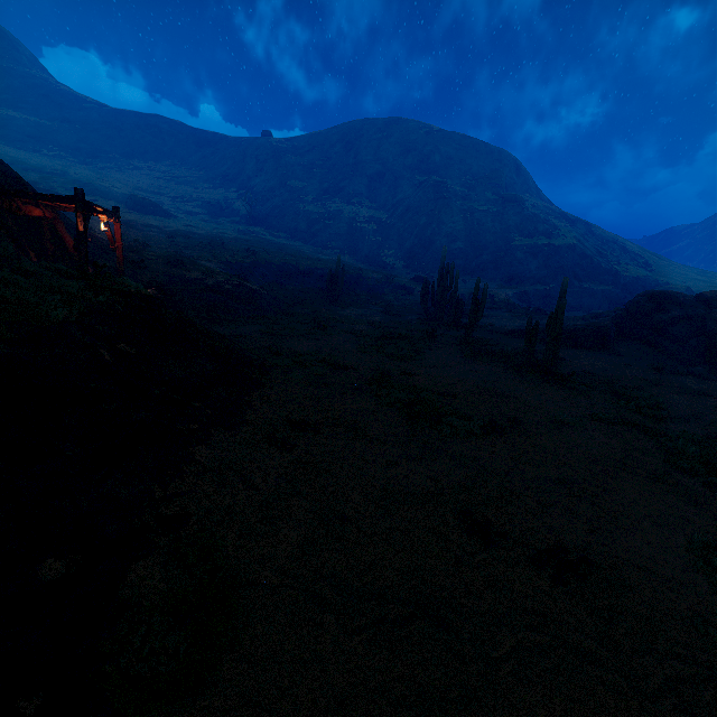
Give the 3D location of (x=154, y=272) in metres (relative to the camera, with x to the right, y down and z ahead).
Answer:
(-11.29, -4.73, 19.80)

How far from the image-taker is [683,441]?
27.2 ft

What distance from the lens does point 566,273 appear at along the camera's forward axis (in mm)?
50125

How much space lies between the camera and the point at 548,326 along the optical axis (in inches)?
566

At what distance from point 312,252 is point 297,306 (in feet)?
100

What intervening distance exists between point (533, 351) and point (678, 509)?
9574mm

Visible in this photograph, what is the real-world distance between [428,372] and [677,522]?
8.29 meters

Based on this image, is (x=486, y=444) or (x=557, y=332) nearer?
(x=486, y=444)

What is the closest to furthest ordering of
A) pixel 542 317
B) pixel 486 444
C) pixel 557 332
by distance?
pixel 486 444 → pixel 557 332 → pixel 542 317

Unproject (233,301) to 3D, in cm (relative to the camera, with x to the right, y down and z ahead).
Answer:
(-738, -334, 2119)

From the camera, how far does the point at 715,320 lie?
19094 millimetres

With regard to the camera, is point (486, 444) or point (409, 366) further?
point (409, 366)

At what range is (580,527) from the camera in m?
5.51

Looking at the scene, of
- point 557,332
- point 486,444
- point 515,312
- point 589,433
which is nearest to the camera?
point 486,444

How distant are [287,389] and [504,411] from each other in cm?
612

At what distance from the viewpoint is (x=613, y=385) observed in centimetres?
1366

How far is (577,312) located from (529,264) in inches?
401

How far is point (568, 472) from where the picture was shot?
7113 mm

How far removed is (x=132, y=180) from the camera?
247 feet

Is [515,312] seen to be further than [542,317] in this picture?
Yes

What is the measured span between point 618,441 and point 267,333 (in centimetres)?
1453

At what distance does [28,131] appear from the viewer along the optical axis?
7875 cm

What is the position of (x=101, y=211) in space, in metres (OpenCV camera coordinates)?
(-9.67, -5.54, 13.48)
